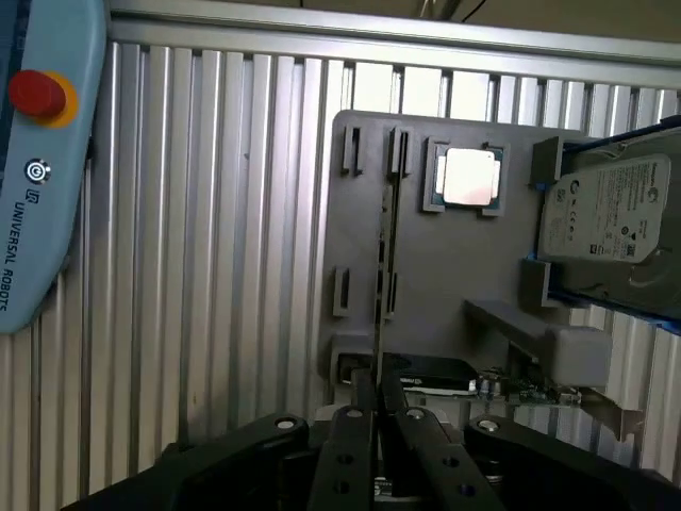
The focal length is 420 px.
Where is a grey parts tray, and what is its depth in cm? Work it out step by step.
Position in the image: (452, 254)
Opposite edges: (325, 231), (533, 249)
Apparent size = √((533 - 325)² + (249 - 231)²) = 209 px
Actual size ≈ 17.0 cm
Depth = focal length · actual size / apparent size = 420 · 17.0 / 209 = 34.2 cm
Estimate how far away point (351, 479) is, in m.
0.078
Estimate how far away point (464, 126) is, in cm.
33.2
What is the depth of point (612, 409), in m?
0.238
